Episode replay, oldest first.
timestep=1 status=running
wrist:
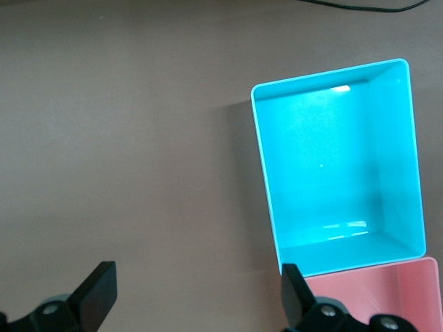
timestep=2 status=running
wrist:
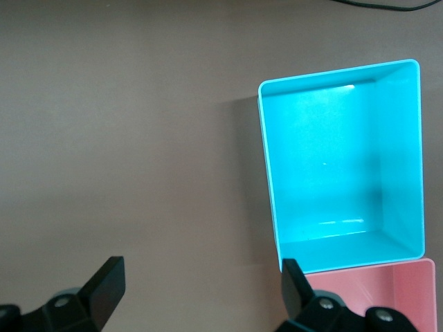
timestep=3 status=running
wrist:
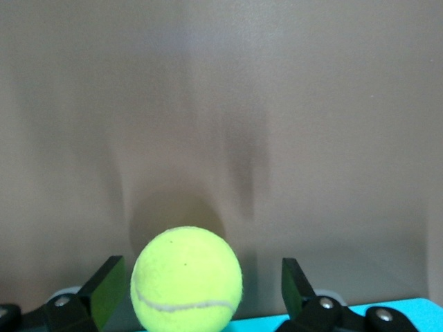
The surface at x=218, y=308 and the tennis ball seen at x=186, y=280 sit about 2.4 centimeters from each other.
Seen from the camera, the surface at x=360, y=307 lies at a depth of 21.0 centimeters.
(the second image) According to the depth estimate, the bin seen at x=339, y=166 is 52.7 centimeters from the camera.
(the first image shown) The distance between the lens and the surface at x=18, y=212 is 56.0 centimeters.
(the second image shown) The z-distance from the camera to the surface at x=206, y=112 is 51.1 centimeters.
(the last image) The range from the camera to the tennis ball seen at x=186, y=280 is 14.2 centimeters.
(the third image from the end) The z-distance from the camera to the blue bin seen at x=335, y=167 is 55.0 centimeters.
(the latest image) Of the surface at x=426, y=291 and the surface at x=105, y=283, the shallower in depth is the surface at x=105, y=283.
